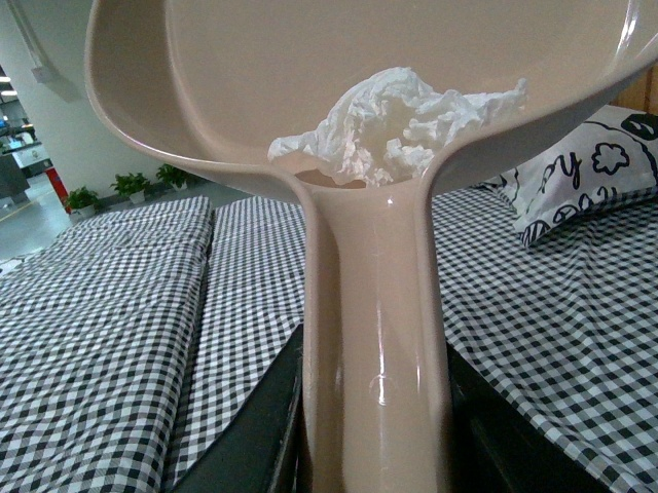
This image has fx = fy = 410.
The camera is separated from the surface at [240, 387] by 62.1 cm.
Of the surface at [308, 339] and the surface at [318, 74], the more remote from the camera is the surface at [318, 74].
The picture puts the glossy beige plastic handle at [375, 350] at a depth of 8.6 cm.
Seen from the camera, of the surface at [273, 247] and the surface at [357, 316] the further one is the surface at [273, 247].
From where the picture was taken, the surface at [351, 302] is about 9.3 cm away.
